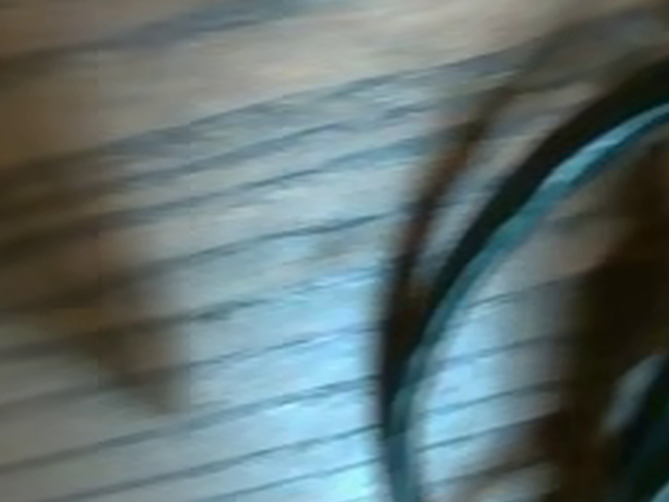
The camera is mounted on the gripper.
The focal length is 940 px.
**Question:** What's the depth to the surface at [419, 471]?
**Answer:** 11.6 centimeters.

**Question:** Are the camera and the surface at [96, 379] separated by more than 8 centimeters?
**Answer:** Yes.

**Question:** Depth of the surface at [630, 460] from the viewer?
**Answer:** 10.8 centimeters.

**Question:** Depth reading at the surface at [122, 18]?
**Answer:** 8.3 centimeters.

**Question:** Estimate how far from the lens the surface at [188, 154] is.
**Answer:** 9.1 centimeters.

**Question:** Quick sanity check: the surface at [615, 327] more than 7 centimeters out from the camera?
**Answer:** Yes.

